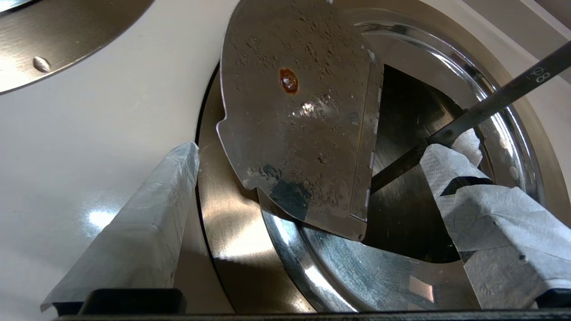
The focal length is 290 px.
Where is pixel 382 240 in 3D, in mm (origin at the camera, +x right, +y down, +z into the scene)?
(59, 49, 181)

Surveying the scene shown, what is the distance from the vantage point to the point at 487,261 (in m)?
0.08

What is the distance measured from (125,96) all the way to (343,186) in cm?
13.0

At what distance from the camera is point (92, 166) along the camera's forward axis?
0.449ft

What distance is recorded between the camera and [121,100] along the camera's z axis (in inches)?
5.88

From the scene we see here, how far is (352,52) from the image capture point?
7.52 inches

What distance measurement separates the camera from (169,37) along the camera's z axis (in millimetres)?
168

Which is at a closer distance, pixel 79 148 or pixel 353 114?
pixel 79 148

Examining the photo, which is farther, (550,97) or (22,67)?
(550,97)

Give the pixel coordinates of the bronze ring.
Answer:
(223, 214)

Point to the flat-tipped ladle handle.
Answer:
[490, 102]

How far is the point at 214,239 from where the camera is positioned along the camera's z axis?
14.5 cm

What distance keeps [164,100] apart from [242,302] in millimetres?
113

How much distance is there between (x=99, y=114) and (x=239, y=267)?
0.343 feet

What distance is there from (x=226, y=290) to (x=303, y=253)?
4.4cm

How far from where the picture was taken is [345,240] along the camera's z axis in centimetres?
17.0

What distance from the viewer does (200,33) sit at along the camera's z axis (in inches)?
6.93

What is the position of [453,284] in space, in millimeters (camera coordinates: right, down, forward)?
(107, 80, 186)

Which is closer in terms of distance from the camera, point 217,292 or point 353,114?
point 217,292
